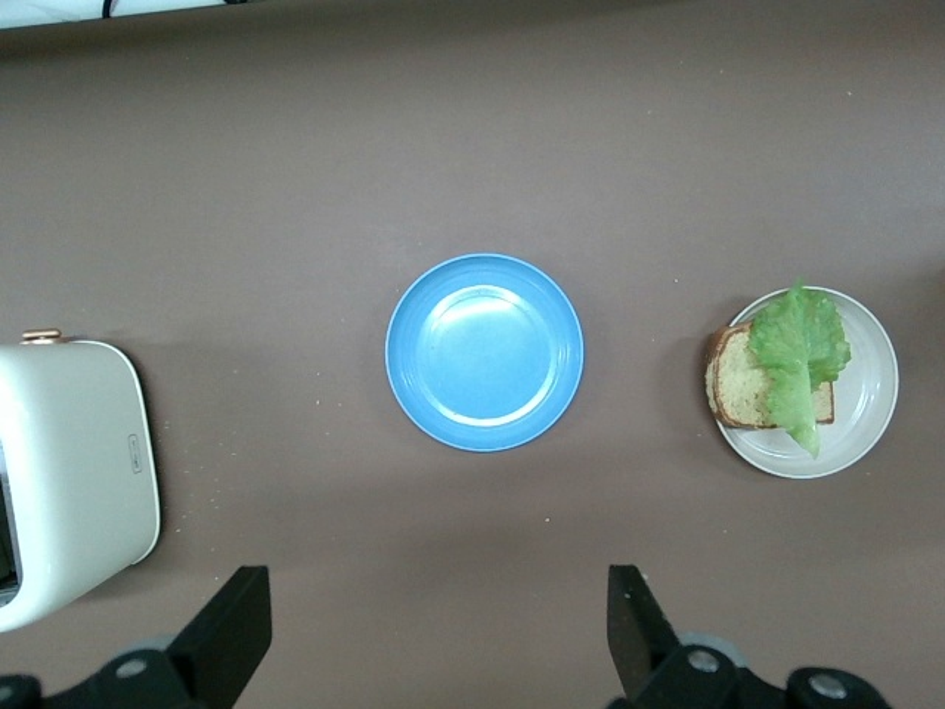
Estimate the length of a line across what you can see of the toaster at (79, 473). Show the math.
True size ≈ 22.9 cm
Opposite edges: (79, 340), (79, 596)
Size in the image = 596 - 340 = 256 px
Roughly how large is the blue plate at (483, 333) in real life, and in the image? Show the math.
True size ≈ 19.9 cm
Opposite edges: (484, 254), (484, 451)
Size in the image = 451 - 254 = 197 px
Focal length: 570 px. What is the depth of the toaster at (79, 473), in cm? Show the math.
Depth = focal length × true size / size in the image = 570 × 22.9 / 256 = 51.0 cm
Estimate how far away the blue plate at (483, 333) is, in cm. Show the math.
Depth = focal length × true size / size in the image = 570 × 19.9 / 197 = 57.6 cm
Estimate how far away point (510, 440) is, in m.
0.587
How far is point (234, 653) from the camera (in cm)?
12.8
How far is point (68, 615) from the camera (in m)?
0.596
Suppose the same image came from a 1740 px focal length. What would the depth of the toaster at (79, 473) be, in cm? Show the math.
Depth = focal length × true size / size in the image = 1740 × 22.9 / 256 = 155.6 cm
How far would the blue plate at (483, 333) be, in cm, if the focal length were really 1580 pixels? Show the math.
Depth = focal length × true size / size in the image = 1580 × 19.9 / 197 = 159.6 cm
